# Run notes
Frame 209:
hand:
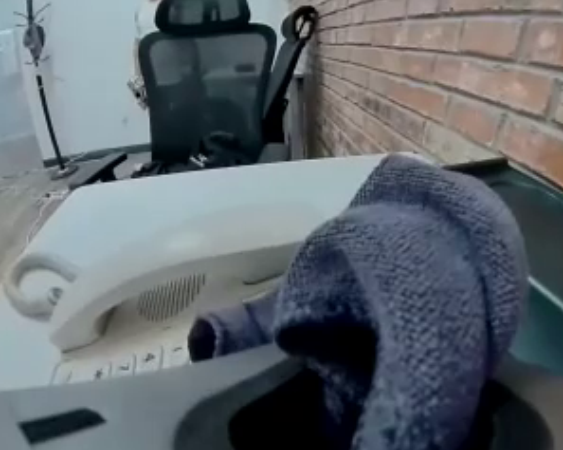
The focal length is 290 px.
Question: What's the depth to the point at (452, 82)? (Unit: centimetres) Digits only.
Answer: 35.2

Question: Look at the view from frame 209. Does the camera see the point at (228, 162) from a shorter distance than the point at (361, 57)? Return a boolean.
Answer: false

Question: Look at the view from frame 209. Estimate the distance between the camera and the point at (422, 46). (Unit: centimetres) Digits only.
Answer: 41.1

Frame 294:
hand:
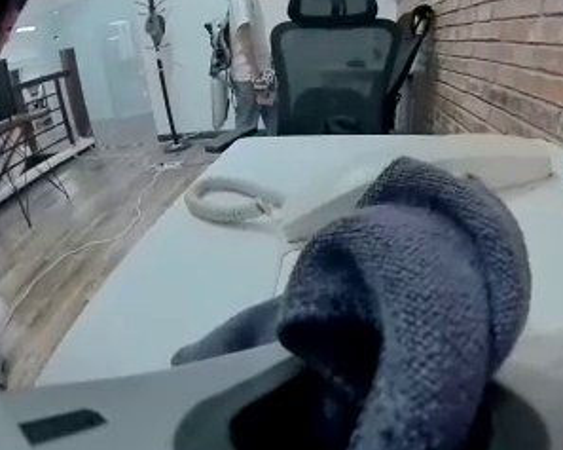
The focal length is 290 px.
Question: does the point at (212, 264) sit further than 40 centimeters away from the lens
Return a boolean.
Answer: false

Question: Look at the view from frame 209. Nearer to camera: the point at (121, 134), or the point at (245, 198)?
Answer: point at (245, 198)

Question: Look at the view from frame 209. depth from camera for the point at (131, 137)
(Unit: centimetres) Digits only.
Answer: 283.8

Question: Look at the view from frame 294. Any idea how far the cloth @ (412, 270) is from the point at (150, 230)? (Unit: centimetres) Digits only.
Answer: 28.2

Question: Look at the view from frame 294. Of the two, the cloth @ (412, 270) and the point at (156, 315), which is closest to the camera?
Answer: cloth @ (412, 270)

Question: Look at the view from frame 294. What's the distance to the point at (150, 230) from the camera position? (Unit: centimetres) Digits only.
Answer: 29.2

